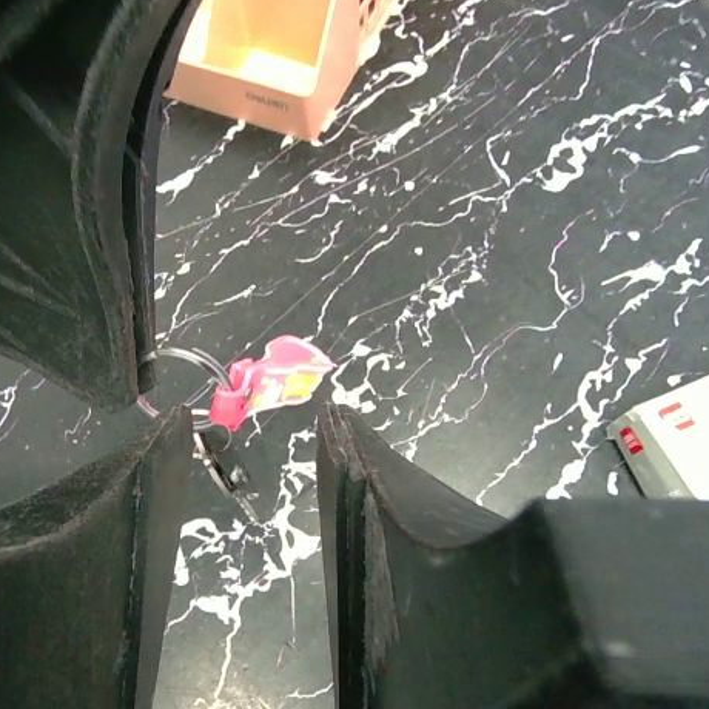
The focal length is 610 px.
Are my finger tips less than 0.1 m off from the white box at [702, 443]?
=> No.
